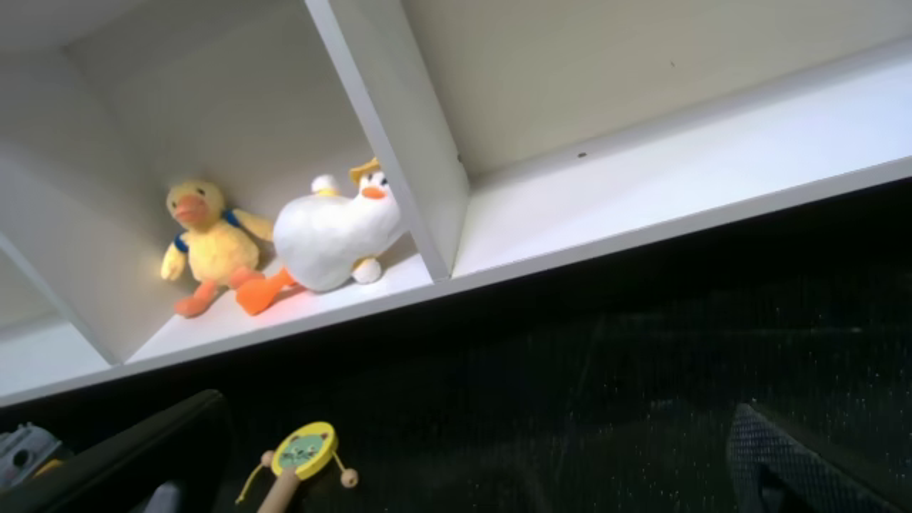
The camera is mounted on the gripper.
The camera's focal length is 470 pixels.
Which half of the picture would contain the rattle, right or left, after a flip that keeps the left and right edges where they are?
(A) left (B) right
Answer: (A)
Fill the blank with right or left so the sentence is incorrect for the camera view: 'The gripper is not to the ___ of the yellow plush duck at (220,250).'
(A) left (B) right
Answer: (B)
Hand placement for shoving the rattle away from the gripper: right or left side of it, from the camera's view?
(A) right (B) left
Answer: (A)
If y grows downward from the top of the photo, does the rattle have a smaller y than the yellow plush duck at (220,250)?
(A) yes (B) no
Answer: (B)
